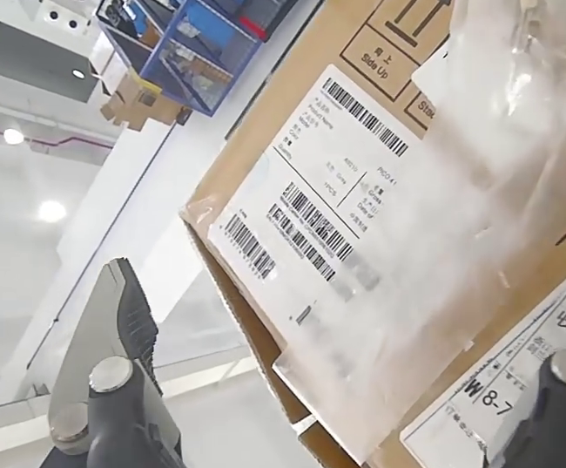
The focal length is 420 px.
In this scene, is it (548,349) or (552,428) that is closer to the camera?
(552,428)

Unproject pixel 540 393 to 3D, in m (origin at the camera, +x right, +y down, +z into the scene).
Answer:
(0.046, 0.030, 0.073)

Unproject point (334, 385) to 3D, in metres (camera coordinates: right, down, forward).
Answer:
(0.020, 0.062, 0.169)

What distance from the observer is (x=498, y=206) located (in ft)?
0.444

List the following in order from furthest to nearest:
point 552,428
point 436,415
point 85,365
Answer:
1. point 436,415
2. point 85,365
3. point 552,428

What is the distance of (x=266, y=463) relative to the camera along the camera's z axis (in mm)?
4056

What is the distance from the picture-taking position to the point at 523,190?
0.131 m

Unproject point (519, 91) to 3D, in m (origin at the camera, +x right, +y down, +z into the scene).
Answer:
(0.078, -0.045, 0.130)

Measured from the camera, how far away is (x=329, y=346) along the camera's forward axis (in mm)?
172

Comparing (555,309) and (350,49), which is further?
(350,49)

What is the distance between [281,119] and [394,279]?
8.4 centimetres

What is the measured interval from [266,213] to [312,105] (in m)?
0.051

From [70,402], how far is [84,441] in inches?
0.40

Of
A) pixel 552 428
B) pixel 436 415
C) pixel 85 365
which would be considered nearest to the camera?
pixel 552 428

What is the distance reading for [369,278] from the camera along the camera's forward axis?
0.163 meters

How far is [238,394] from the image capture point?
4.461 meters

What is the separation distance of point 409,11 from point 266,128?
7.7 centimetres

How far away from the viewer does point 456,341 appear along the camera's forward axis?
0.468 ft

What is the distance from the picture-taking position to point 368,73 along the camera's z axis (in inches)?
6.41

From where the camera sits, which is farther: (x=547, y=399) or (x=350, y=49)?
(x=350, y=49)

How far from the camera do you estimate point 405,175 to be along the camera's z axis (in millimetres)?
154

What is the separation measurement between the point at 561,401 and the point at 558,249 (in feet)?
0.234
